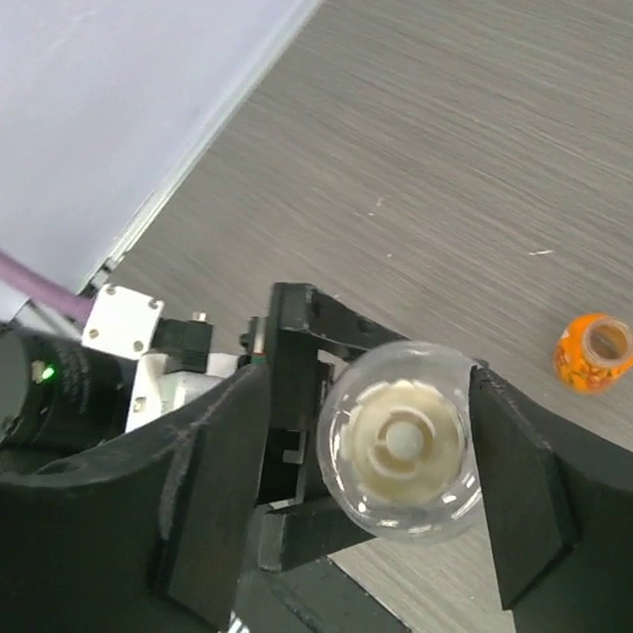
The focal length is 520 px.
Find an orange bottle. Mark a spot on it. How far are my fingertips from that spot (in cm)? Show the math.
Where the fingertips would meet: pixel (366, 378), depth ≈ 14.9 cm
Orange bottle: pixel (599, 348), depth ≈ 41.3 cm
Forward = object depth - fingertip depth = 41.3 - 14.9 = 26.4 cm
Right of the fingertips ≈ 18.2 cm
Down from the fingertips ≈ 0.9 cm
Total distance = sqrt(forward^2 + right^2 + down^2) = sqrt(26.4^2 + 18.2^2 + 0.9^2) = 32.1 cm
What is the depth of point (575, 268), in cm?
52.3
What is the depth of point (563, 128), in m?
0.564
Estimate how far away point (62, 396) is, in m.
0.196
